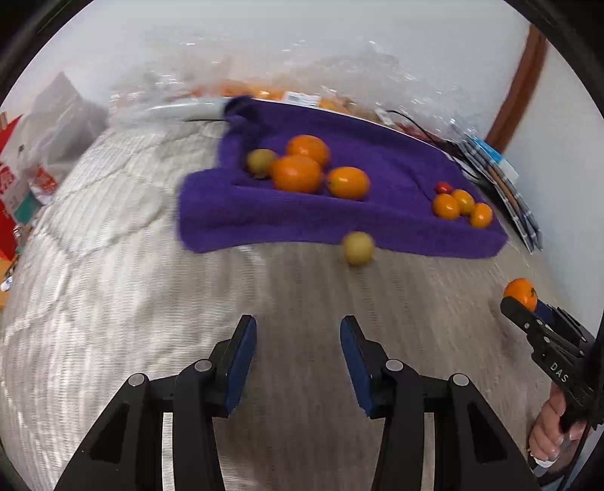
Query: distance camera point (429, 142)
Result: It's 0.370 meters away.
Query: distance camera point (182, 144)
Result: It's 0.221 meters away.
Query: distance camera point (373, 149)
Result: It's 0.292 meters away.
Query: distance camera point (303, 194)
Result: It's 0.143 meters away.
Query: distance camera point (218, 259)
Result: It's 0.147 meters away.
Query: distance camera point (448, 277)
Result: It's 0.186 meters away.
